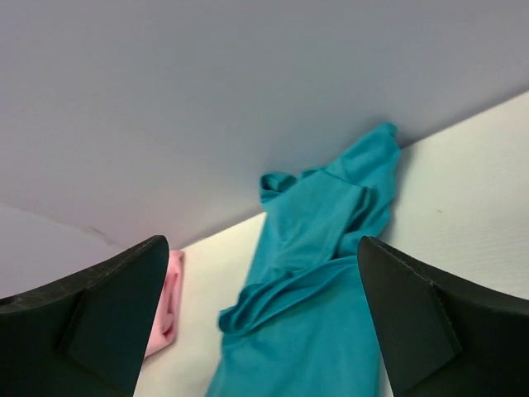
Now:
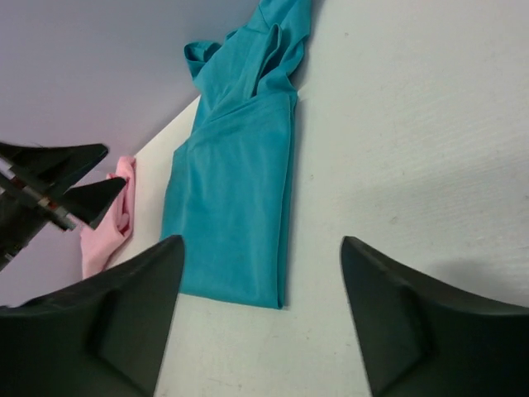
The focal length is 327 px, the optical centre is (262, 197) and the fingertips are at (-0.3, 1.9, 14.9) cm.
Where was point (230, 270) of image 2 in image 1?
out of view
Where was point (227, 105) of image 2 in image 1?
[304, 248]
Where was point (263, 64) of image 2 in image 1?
[349, 221]
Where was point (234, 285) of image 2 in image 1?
out of view
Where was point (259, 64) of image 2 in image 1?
[346, 221]
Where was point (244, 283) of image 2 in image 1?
out of view
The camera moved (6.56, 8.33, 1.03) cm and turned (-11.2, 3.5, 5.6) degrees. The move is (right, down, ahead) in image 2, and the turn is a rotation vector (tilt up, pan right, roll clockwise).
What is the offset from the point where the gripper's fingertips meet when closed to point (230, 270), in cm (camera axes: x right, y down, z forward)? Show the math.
Same point in image 1: out of view, so can't triangulate
Estimated depth ≈ 28.9 cm
Right of the camera = (x - centre x) · depth / focal length = (230 - 262) · 28.9 / 327 = -2.8 cm
Down from the camera = (y - centre y) · depth / focal length = (270 - 197) · 28.9 / 327 = 6.5 cm
From the fingertips = (right, down, depth) - fingertips = (-2.8, 6.5, 28.9) - (-0.3, 1.9, 14.9) = (-2.5, 4.6, 14.0) cm
Would the fingertips close on that exact spot? no
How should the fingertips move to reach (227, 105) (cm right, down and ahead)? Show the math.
Same point in image 1: (304, 248)
Lens distortion: small
With the camera's turn undone = (304, 248) rotated by (11.2, -3.5, -5.6) degrees = (285, 180)
Disparity in y = 180 - 105 = 75 px
Pixels from centre = 180 - 197 = -17 px
Depth = (focal length · move down - pixels from centre · move ahead) / disparity = (327 · 8.33 - (-17) · 1.03) / 75 = (2723.91 - (-17.51)) / 75 = 2741.42 / 75 = 36.6 cm
Right of the camera = (x - centre x) · depth / focal length = (227 - 262) · 36.6 / 327 = -3.9 cm
Down from the camera = (y - centre y) · depth / focal length = (105 - 197) · 36.6 / 327 = -10.3 cm
From the fingertips = (right, down, depth) - fingertips = (-3.9, -10.3, 36.6) - (-0.3, 1.9, 14.9) = (-3.6, -12.2, 21.7) cm
Would the fingertips close on that exact spot? no
